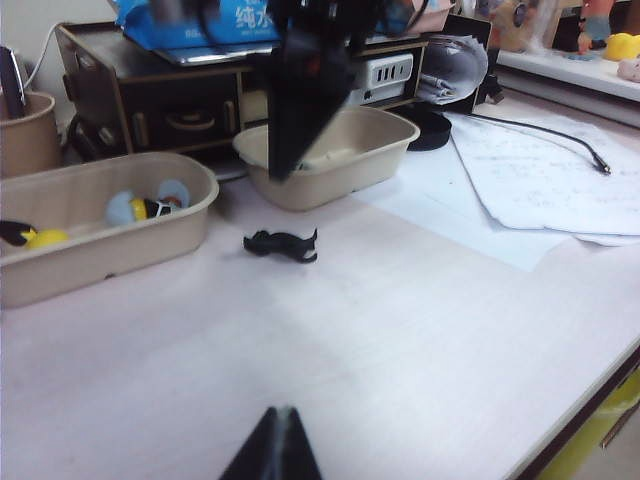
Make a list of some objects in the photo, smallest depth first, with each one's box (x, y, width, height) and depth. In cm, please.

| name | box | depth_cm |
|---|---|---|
| toy figurine | [0, 220, 69, 30] | 32.4 |
| beige plastic bin | [0, 92, 62, 86] | 34.3 |
| toy figurine | [105, 179, 85, 47] | 34.4 |
| toy figurine | [243, 229, 75, 34] | 35.2 |
| dark wooden desk organizer | [56, 23, 371, 135] | 36.2 |
| beige plastic bin | [0, 153, 219, 154] | 36.3 |
| white paper sheet | [353, 141, 215, 130] | 45.6 |
| white paper sheet | [449, 115, 191, 120] | 48.4 |
| beige plastic bin | [233, 107, 186, 104] | 52.0 |
| black tape roll | [390, 103, 61, 48] | 55.7 |

